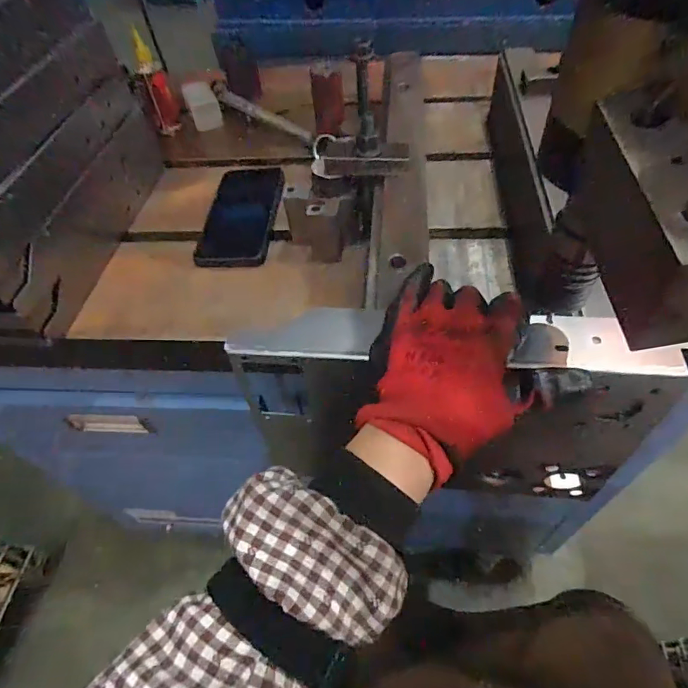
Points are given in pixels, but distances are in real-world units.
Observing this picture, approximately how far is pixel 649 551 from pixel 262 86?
1193mm

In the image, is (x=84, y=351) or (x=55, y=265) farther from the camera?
(x=84, y=351)

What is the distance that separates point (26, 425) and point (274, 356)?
69.3 centimetres

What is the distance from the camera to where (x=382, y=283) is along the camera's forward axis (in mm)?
370

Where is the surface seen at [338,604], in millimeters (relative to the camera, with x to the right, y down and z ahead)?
(-3, 122, 217)

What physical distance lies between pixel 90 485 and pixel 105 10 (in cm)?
83.4

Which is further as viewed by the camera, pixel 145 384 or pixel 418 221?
pixel 145 384

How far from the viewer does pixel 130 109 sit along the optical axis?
548 mm

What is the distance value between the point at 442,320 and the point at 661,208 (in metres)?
0.169

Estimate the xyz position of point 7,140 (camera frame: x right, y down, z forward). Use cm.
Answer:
(-27.7, -16.8, 38.3)

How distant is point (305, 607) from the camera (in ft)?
0.685

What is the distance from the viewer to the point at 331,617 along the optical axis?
0.212m

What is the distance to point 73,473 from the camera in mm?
863

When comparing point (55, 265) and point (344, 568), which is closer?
point (344, 568)

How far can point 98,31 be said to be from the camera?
49.0 centimetres

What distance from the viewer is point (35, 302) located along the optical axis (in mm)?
427

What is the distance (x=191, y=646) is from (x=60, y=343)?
1.220 feet

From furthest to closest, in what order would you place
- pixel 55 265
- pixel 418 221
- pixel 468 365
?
pixel 55 265, pixel 418 221, pixel 468 365

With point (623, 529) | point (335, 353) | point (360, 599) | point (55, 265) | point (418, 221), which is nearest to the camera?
point (360, 599)

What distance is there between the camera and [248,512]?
230mm

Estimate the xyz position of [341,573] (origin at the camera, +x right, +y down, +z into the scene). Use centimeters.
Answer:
(-0.1, 11.0, 22.3)

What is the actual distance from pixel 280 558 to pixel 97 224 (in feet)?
1.410

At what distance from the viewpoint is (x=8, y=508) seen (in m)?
1.478
